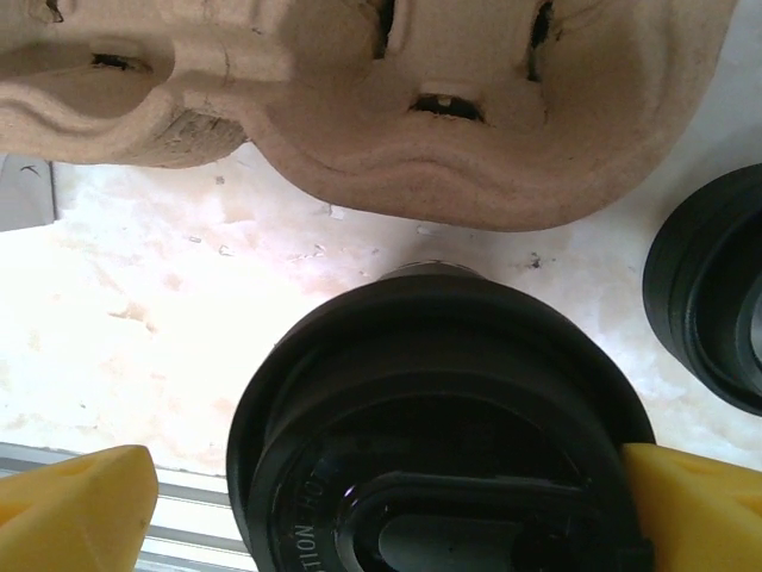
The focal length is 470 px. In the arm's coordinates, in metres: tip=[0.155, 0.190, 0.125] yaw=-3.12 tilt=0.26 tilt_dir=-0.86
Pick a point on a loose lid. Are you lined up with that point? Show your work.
Loose lid: at (714, 299)
Going straight down, the gripper lands at: (384, 468)
Offset right in the image: about 0.097 m
Offset up in the image: about 0.017 m
Image right, in the arm's axes = (cos(yaw), sin(yaw)) = (cos(-3.12), sin(-3.12)) = (-1.000, -0.022)
Image up, in the arm's axes = (-sin(yaw), cos(yaw)) = (0.022, -1.000)
Move = offset right * image right + offset up * image up = 0.097 * (-1.000, -0.022) + 0.017 * (0.022, -1.000) = (-0.097, -0.019) m
Target = tip + move = (0.155, 0.190) + (-0.097, -0.019) = (0.058, 0.171) m
Distance to move = sqrt((-0.097)^2 + (-0.019)^2) = 0.099 m
Lined up (within 0.02 m)? 0.099 >= 0.02, so no
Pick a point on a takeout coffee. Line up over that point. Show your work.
Takeout coffee: at (441, 406)
Going straight down, the gripper lands at: (384, 468)
Offset right in the image: about 0.010 m
Offset up in the image: about 0.016 m
Image right, in the arm's axes = (cos(yaw), sin(yaw)) = (cos(-3.12), sin(-3.12)) = (-1.000, -0.022)
Image up, in the arm's axes = (-sin(yaw), cos(yaw)) = (0.022, -1.000)
Move = offset right * image right + offset up * image up = 0.010 * (-1.000, -0.022) + 0.016 * (0.022, -1.000) = (-0.010, -0.016) m
Target = tip + move = (0.155, 0.190) + (-0.010, -0.016) = (0.145, 0.174) m
Distance to move = sqrt((-0.010)^2 + (-0.016)^2) = 0.019 m
Lined up before the move (within 0.02 m)? 0.019 < 0.02, so yes
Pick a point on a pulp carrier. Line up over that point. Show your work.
Pulp carrier: at (358, 132)
Going straight down, the gripper lands at: (384, 468)
Offset right in the image: about -0.015 m
Offset up in the image: about 0.067 m
Image right, in the arm's axes = (cos(yaw), sin(yaw)) = (cos(-3.12), sin(-3.12)) = (-1.000, -0.022)
Image up, in the arm's axes = (-sin(yaw), cos(yaw)) = (0.022, -1.000)
Move = offset right * image right + offset up * image up = -0.015 * (-1.000, -0.022) + 0.067 * (0.022, -1.000) = (0.016, -0.067) m
Target = tip + move = (0.155, 0.190) + (0.016, -0.067) = (0.171, 0.123) m
Distance to move = sqrt(0.016^2 + (-0.067)^2) = 0.069 m
Lined up before the move (within 0.02 m)? 0.069 >= 0.02, so no
